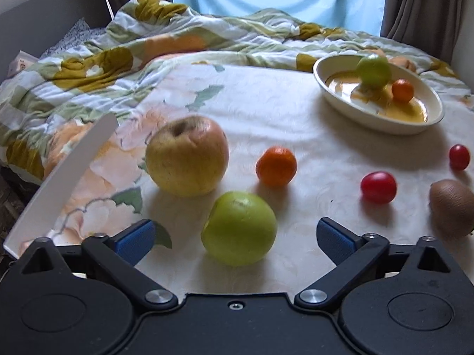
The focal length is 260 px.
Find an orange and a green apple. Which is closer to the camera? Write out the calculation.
Orange: pixel (276, 167), depth ~ 21.3 cm
Green apple: pixel (239, 232), depth ~ 15.2 cm
Compare the depths: 15.2 < 21.3
Closer: green apple
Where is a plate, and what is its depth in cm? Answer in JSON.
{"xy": [363, 112], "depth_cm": 25.5}
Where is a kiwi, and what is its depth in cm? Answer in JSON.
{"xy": [455, 207], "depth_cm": 16.0}
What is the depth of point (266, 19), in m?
1.119
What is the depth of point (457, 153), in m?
0.224
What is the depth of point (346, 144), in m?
0.268
